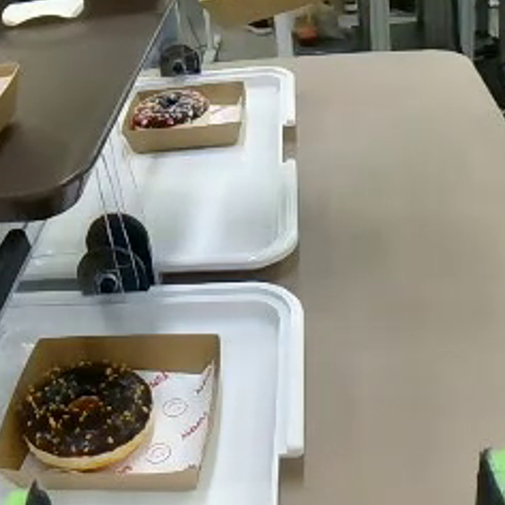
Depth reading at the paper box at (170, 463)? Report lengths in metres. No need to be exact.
0.50 m
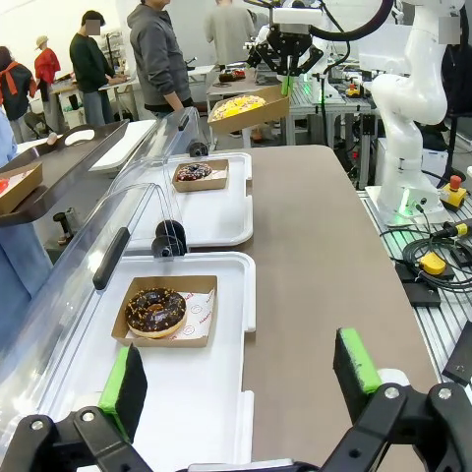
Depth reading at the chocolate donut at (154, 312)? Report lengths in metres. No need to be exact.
0.52 m
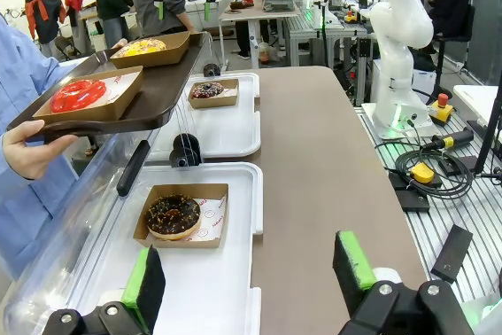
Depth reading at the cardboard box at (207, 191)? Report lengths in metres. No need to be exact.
0.57 m
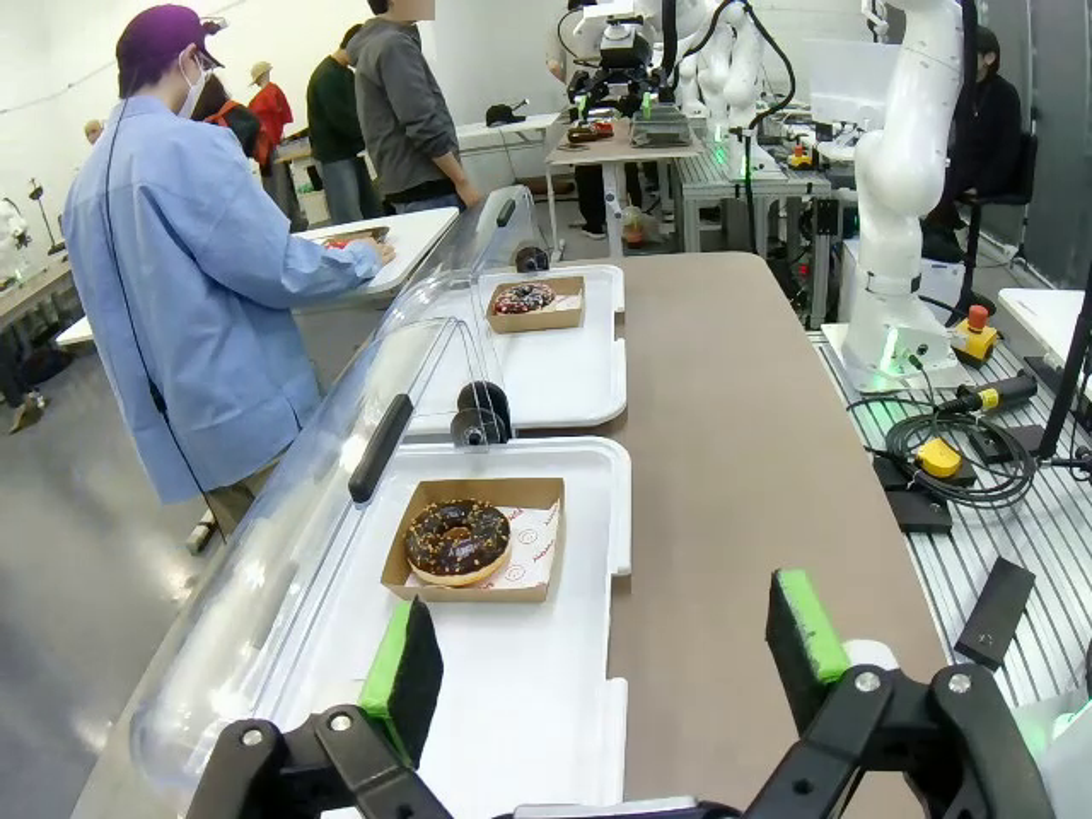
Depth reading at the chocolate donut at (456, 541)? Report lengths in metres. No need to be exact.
0.52 m
